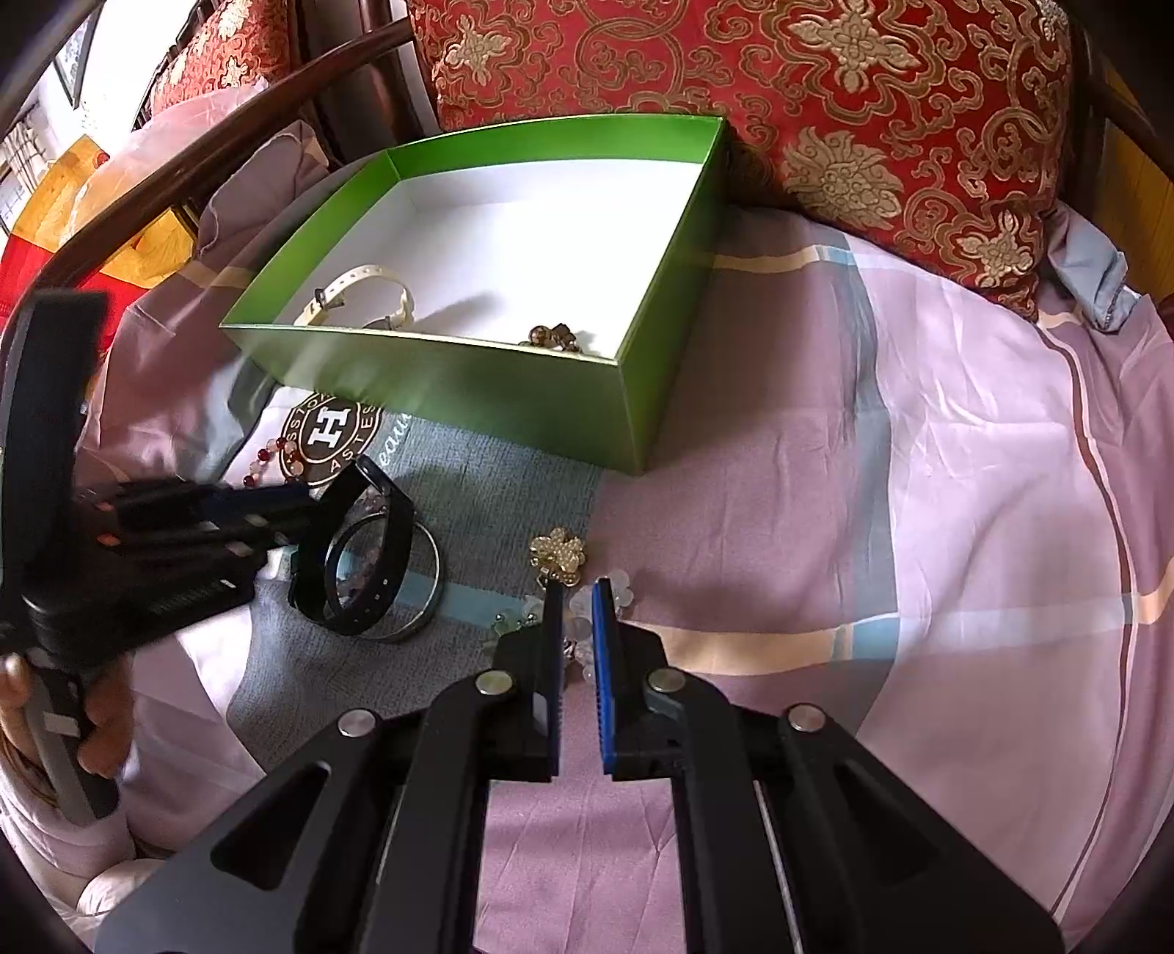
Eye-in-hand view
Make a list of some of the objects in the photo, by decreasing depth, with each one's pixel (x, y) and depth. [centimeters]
- green box: [555, 271], 25.5 cm
- brown bead jewelry: [560, 337], 22.0 cm
- white watch strap: [315, 312], 20.5 cm
- gold flower ring: [560, 556], 16.9 cm
- black wristband: [353, 612], 16.1 cm

